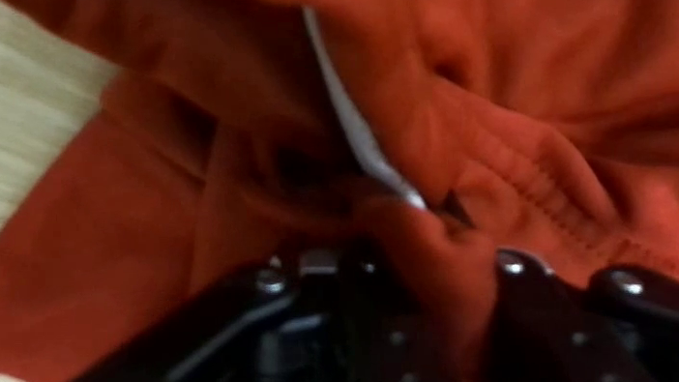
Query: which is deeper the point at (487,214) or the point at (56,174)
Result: point at (487,214)
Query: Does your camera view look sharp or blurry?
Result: Blurry
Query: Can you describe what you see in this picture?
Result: My black gripper fingers are at a crumpled orange-red cloth with a thin pale strip along one fold, lying on a light surface with a wood-like look.
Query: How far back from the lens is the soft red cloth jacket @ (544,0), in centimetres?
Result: 16.8
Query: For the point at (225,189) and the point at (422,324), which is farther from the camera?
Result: point at (225,189)
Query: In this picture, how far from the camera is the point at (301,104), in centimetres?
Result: 13.9
